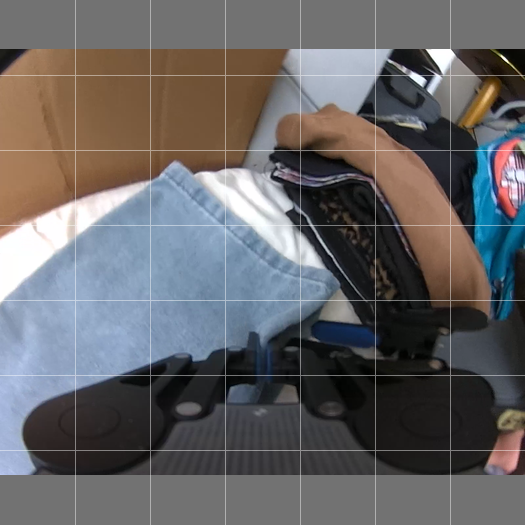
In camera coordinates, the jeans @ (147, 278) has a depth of 184 mm.
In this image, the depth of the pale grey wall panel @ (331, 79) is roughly 261 mm.
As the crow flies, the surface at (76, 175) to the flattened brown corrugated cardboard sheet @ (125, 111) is 105 mm.
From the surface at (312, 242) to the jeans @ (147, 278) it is 166 mm.
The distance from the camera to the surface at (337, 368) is 93 mm.
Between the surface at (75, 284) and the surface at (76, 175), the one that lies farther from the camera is the surface at (76, 175).
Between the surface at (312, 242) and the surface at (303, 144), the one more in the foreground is the surface at (303, 144).
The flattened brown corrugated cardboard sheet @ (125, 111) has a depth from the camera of 181 mm.
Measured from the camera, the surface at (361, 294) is 220 mm away.
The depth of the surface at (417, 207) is 147 mm.
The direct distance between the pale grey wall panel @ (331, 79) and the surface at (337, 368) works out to 390 mm.
